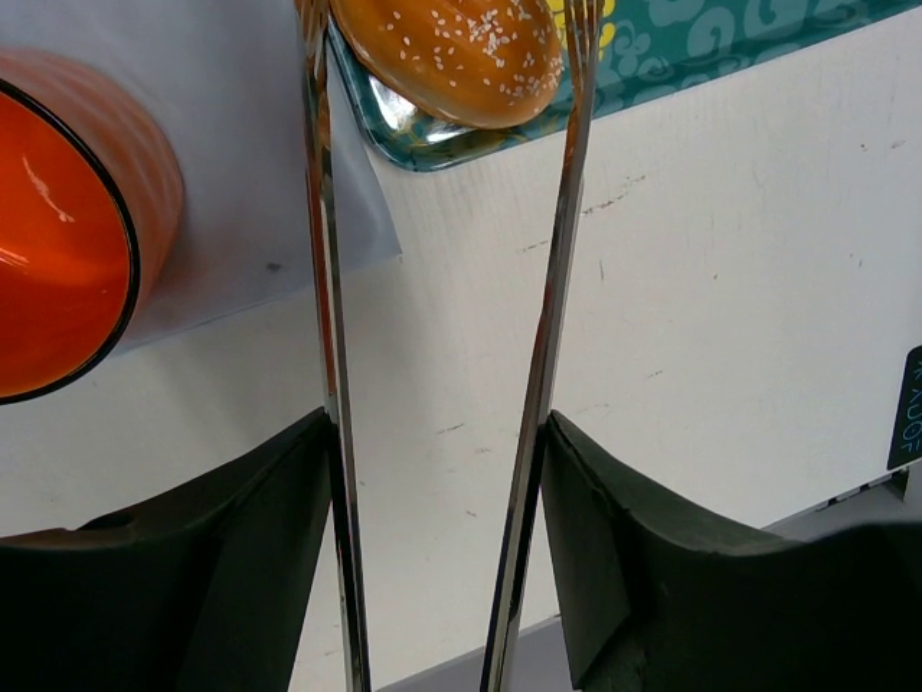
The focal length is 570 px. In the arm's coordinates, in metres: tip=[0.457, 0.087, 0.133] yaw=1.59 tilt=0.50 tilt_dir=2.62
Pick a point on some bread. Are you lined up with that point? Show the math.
Bread: pixel (479, 64)
Going straight down, the gripper lands at: (377, 278)
Gap right in the image ≈ 0.030 m
Gap up in the image ≈ 0.084 m
Image right, in the arm's axes = (cos(yaw), sin(yaw)) = (cos(1.59), sin(1.59)) = (-0.019, 1.000)
Image up, in the arm's axes = (-sin(yaw), cos(yaw)) = (-1.000, -0.019)
Move = gap right × image right + gap up × image up = 0.030 × (-0.019, 1.000) + 0.084 × (-1.000, -0.019) = (-0.085, 0.028) m
Goal = tip + move = (0.457, 0.087) + (-0.085, 0.028) = (0.372, 0.115) m
Distance to move = √((-0.085)² + 0.028²) = 0.089 m
Lined up (within 0.02 m)? 0.089 ≥ 0.02, so no
